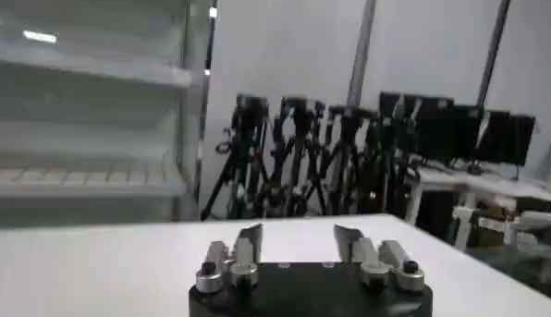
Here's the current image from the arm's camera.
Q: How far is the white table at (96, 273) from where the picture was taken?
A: 0.42 metres
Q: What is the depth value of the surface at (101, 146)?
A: 1.24 metres
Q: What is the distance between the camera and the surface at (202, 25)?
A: 0.98 metres
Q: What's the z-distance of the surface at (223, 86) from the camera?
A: 1.59 metres
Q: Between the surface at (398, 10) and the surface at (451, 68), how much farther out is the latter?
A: 0.31 metres
